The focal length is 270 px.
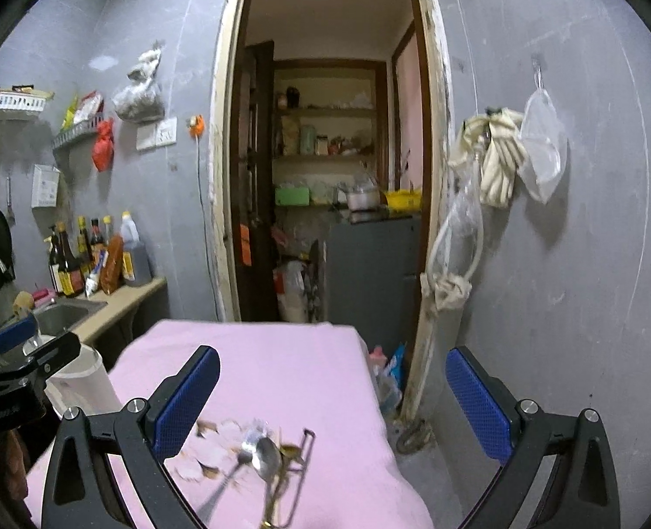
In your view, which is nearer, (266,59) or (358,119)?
(266,59)

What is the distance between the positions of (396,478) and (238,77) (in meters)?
1.13

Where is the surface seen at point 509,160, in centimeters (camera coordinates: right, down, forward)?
(44.5, -25.7, 50.6)

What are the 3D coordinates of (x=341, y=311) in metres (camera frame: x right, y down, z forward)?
(0.077, 0.232, 1.310)

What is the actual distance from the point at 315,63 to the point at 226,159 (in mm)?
1553

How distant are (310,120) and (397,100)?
27.79 inches

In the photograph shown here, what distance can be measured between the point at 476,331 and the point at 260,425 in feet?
2.43

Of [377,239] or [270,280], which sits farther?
[270,280]

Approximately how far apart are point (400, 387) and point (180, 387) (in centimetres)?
125.4

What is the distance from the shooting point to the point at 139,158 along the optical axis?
71.4 centimetres

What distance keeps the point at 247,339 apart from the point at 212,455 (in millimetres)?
270

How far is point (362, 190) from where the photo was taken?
4.755ft

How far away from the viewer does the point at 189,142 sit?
71.7cm

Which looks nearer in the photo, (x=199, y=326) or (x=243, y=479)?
(x=243, y=479)

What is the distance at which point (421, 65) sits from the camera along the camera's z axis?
0.74m

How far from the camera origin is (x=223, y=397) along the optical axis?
1.144 feet

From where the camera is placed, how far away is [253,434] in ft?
0.95

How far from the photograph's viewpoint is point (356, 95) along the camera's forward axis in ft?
6.05

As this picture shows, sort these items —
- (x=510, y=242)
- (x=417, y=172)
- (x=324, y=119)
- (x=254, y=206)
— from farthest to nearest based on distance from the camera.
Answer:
1. (x=324, y=119)
2. (x=254, y=206)
3. (x=417, y=172)
4. (x=510, y=242)

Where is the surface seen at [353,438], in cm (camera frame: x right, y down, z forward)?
(3.5, 22.2, 29.1)

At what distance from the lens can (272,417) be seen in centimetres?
32.3

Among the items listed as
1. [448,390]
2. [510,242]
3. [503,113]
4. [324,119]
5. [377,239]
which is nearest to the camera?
[503,113]

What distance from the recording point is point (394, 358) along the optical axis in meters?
1.25
